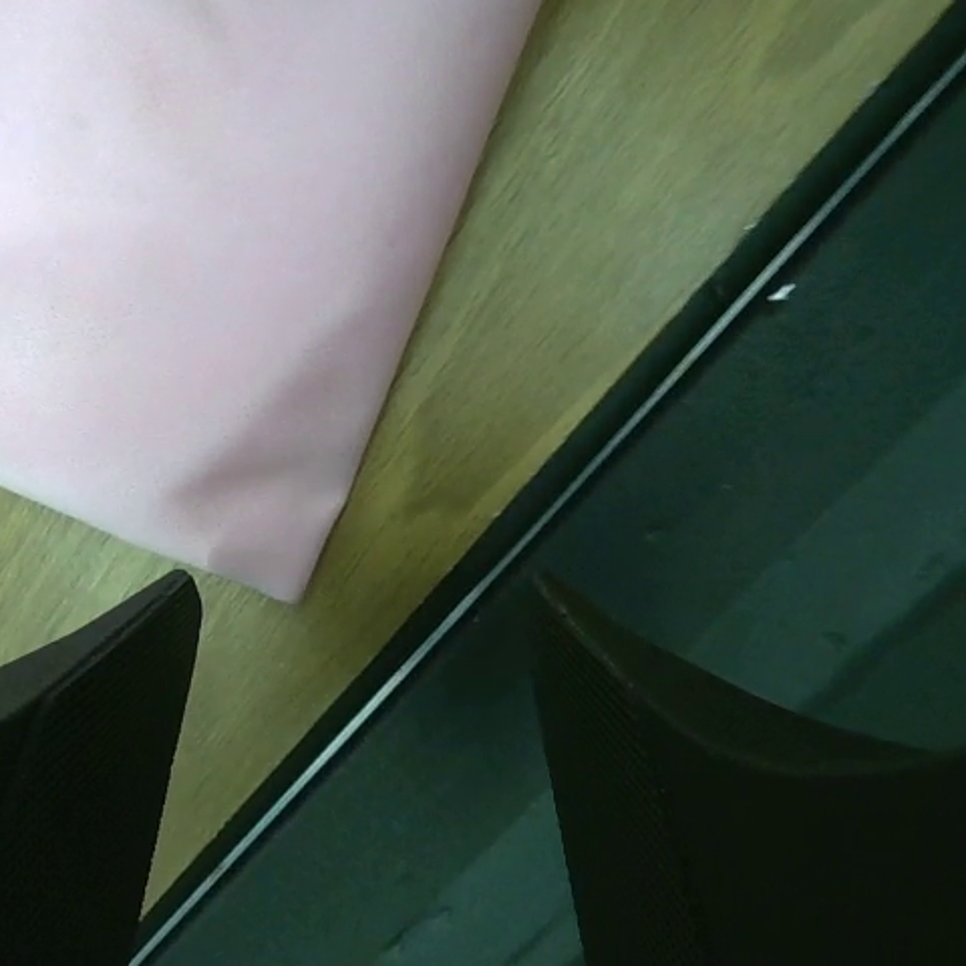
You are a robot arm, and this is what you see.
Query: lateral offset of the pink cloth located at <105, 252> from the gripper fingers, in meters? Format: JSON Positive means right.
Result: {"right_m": -0.052}
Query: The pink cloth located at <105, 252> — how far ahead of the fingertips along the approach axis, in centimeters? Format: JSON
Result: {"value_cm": 6.1}
